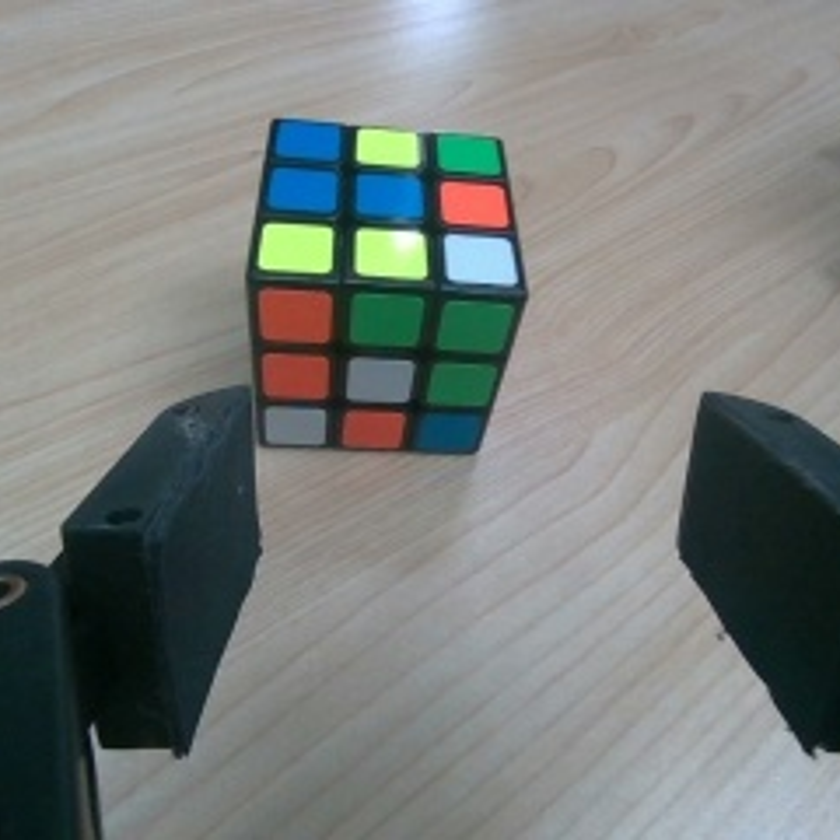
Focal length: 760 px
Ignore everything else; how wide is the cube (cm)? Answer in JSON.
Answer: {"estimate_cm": 5.4}
